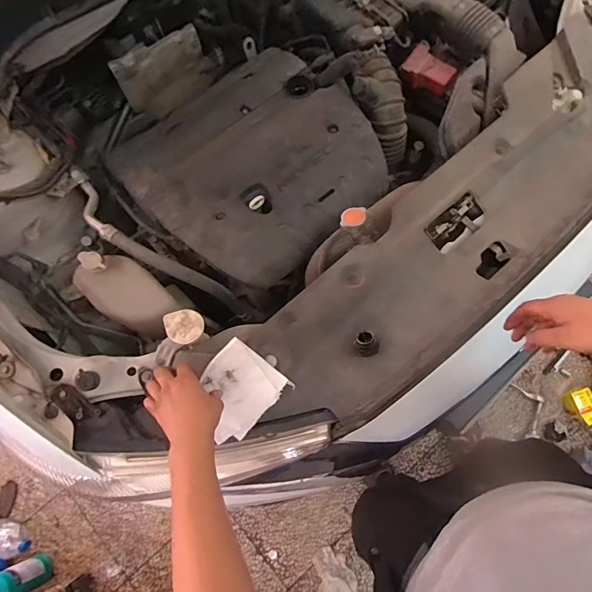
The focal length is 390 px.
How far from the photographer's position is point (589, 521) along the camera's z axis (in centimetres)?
32.1

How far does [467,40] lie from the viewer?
83.0 cm

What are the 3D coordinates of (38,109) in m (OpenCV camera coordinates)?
(-0.561, -0.404, 0.954)

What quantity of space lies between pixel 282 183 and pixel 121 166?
326 millimetres

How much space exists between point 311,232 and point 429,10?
53.6 cm

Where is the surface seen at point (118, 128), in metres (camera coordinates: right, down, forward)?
(-0.459, -0.430, 1.115)

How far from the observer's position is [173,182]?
77.4cm

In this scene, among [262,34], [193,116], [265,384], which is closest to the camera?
[265,384]

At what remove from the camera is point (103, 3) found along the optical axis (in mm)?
809

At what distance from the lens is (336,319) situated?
64.8 cm

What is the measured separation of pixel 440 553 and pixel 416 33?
1.004 m

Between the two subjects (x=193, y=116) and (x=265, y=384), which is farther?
(x=193, y=116)

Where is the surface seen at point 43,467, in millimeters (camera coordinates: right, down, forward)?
(-367, 254, 587)

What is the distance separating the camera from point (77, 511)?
4.370ft

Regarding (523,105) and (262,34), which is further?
(262,34)

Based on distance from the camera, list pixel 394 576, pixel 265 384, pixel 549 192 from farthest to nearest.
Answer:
pixel 549 192 → pixel 265 384 → pixel 394 576

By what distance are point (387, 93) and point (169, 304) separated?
600mm

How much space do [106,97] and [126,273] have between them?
56.3cm

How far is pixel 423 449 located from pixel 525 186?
100.4 cm

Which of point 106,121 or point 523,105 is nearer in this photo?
point 523,105

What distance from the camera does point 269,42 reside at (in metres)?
1.055

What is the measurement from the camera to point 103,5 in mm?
813

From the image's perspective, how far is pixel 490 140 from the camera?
28.83 inches
